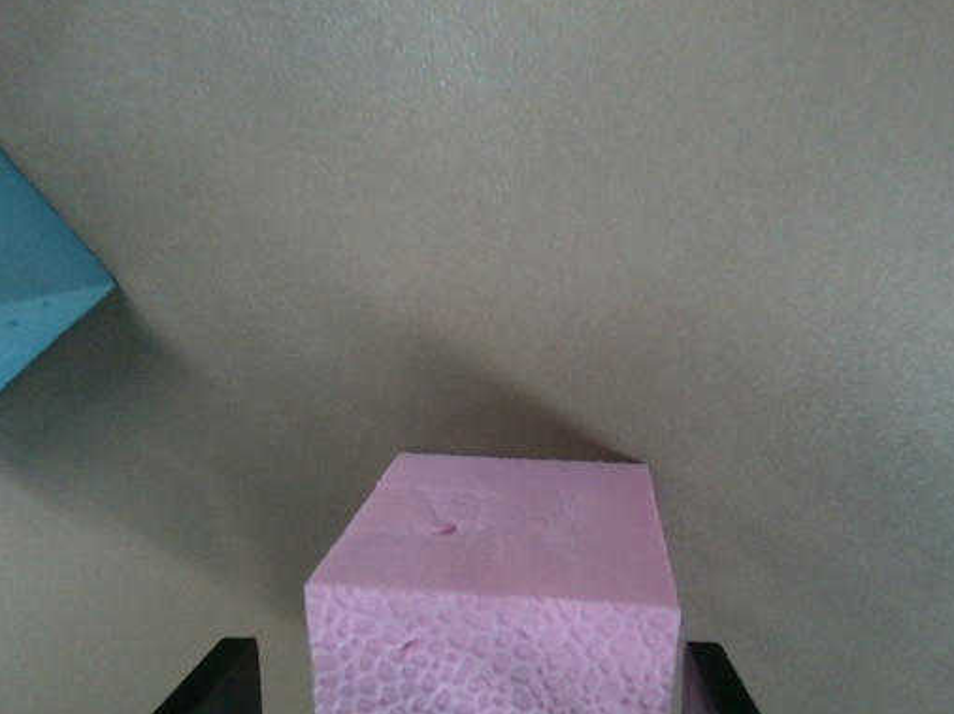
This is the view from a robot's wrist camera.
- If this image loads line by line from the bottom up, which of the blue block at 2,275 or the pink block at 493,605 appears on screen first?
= the pink block
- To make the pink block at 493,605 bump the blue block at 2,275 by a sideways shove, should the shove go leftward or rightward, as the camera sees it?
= leftward
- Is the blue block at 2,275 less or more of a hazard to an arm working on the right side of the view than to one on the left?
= less
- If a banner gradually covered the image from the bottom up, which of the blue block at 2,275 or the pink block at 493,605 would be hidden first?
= the pink block
